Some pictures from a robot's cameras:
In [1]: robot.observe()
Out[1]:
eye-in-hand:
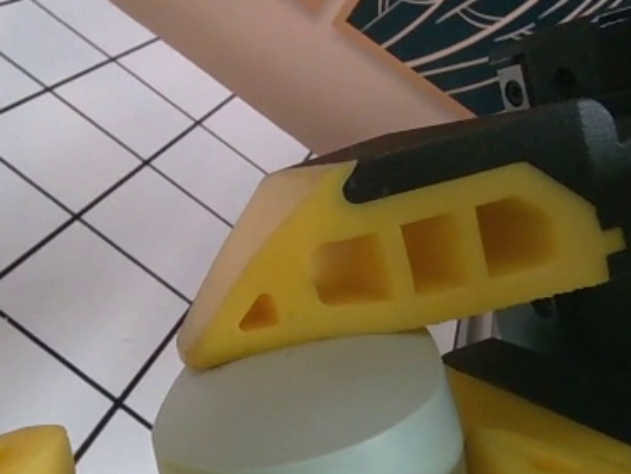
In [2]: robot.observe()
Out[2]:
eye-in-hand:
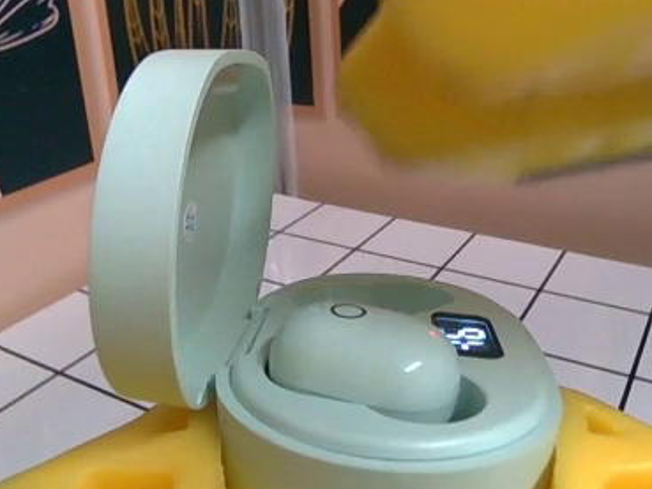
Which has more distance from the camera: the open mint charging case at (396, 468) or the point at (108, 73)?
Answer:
The point at (108, 73)
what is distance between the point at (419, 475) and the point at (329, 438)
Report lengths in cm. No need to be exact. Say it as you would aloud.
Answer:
One centimetre
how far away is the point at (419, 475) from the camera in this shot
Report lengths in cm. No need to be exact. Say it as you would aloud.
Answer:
Six centimetres
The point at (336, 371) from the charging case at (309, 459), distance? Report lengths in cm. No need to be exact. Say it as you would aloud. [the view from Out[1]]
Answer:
Two centimetres
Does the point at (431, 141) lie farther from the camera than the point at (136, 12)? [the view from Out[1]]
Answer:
No
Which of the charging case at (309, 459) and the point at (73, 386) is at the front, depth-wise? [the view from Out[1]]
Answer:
The charging case at (309, 459)
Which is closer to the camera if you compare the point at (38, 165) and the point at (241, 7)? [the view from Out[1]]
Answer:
The point at (38, 165)
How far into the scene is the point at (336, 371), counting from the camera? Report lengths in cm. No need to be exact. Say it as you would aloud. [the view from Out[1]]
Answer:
Nine centimetres
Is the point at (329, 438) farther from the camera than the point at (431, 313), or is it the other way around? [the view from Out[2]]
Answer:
The point at (431, 313)
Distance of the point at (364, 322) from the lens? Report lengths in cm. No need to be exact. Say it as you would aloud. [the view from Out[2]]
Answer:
Eight centimetres
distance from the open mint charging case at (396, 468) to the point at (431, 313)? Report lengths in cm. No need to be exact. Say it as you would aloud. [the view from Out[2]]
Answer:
Four centimetres
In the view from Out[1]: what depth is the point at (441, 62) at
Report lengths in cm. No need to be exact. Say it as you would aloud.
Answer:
Sixty-nine centimetres
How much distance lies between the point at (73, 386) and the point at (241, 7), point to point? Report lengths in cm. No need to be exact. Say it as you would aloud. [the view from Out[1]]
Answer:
Forty-nine centimetres
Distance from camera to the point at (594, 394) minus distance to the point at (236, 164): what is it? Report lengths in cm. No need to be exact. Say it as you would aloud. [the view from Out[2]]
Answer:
Forty-one centimetres
